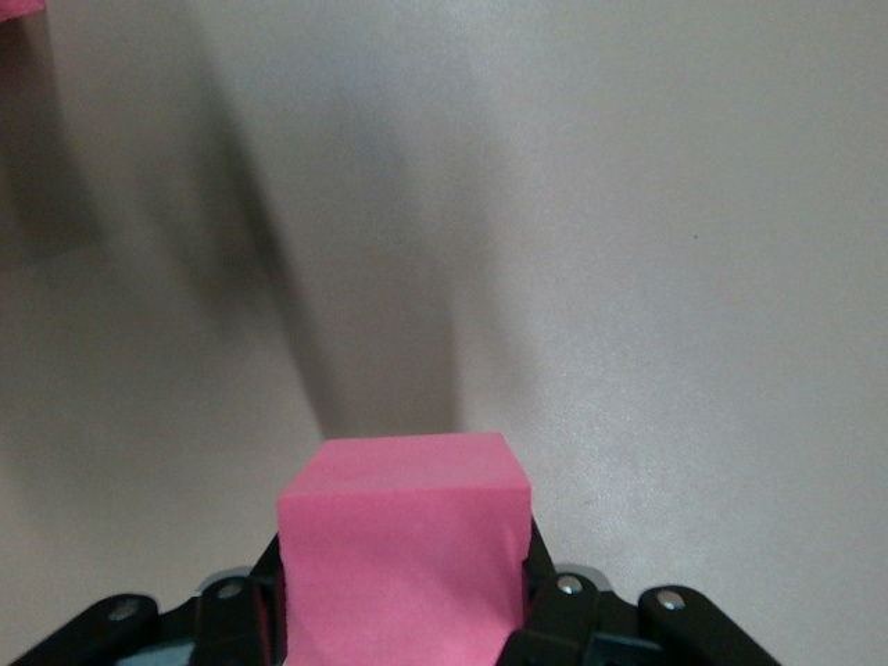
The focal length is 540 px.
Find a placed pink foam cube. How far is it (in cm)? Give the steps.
Location: (405, 530)
Edges: (280, 549), (526, 549)
Apparent size = 526 − 280 = 246 px
Physical size ≈ 5.8 cm
Depth = focal length × physical size / apparent size = 540 × 5.8 / 246 = 12.7 cm
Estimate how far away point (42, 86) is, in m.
0.24
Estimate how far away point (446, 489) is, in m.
0.12
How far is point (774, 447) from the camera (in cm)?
23.5
